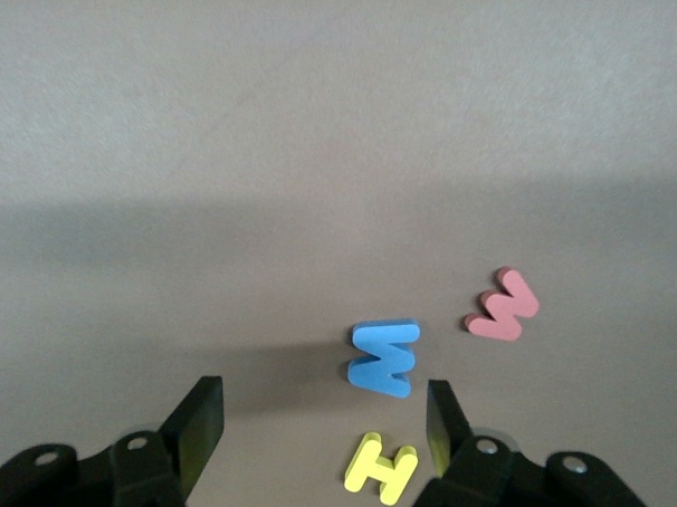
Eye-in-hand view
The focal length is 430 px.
1. Would a robot that believes the red letter at x=503, y=304 is further left than the blue letter at x=384, y=357 in this view be mistaken?
yes
2. If the red letter at x=503, y=304 were nudged slightly to the right in the image, would the gap between it and the yellow letter at x=382, y=468 in the photo shrink?
no
